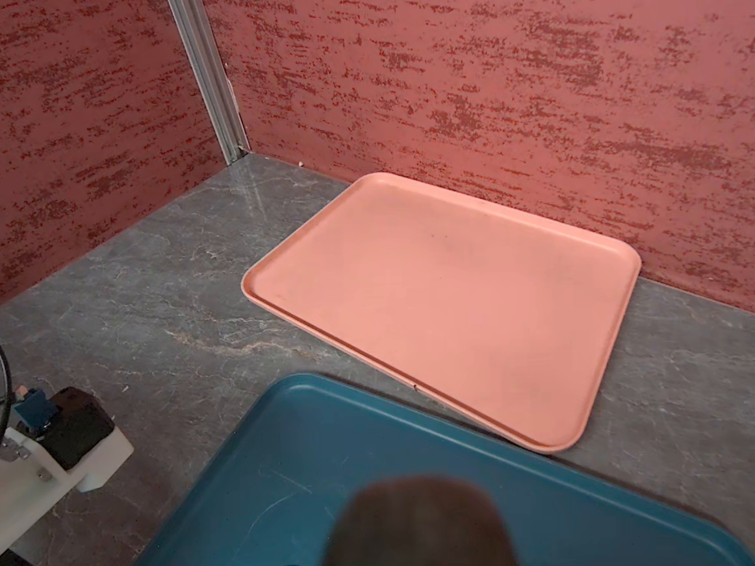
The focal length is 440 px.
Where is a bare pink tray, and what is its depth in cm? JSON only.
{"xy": [476, 297], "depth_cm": 46.1}
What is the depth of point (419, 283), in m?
0.481
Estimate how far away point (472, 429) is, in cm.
36.1
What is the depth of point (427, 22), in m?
0.470
